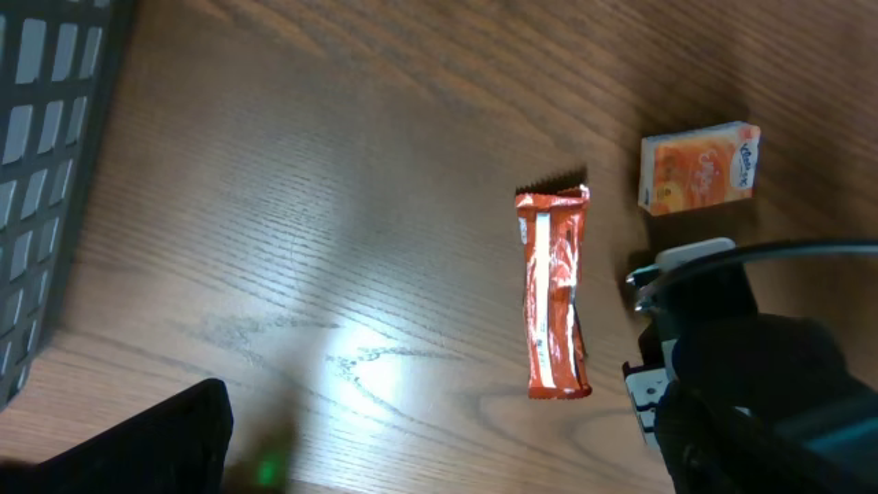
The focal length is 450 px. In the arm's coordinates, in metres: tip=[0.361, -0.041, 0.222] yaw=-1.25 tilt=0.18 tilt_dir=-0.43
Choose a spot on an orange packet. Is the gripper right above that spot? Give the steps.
Orange packet: at (550, 213)
Where the gripper would land: (400, 191)
Gap right in the picture ≈ 0.105 m
Gap up in the picture ≈ -0.014 m
Picture right, in the arm's axes = (cos(yaw), sin(yaw)) = (cos(-1.25), sin(-1.25)) = (0.315, -0.949)
Picture up, in the arm's axes = (-sin(yaw), cos(yaw)) = (0.949, 0.315)
Move = gap right × picture right + gap up × picture up = 0.105 × (0.315, -0.949) + (-0.014) × (0.949, 0.315) = (0.020, -0.104) m
Goal = tip + move = (0.361, -0.041) + (0.020, -0.104) = (0.381, -0.145) m
Distance to move = √(0.020² + (-0.104)²) = 0.106 m
Lined up (within 0.02 m)? 0.106 ≥ 0.02, so no
